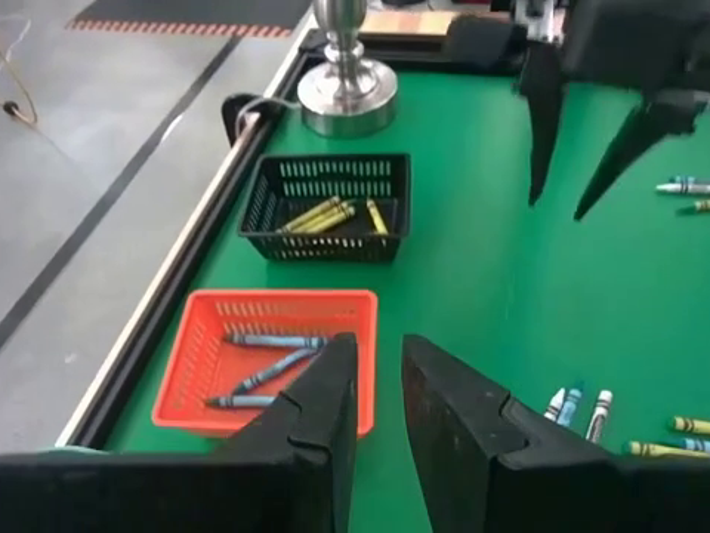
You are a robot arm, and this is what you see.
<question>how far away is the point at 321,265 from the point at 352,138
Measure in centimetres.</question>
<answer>20 cm</answer>
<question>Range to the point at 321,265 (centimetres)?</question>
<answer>47 cm</answer>
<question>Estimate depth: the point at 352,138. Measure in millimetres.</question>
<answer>585 mm</answer>
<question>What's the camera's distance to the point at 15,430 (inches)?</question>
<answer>50 in</answer>
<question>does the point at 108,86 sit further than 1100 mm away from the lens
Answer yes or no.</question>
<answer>yes</answer>
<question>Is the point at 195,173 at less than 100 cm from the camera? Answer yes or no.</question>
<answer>no</answer>
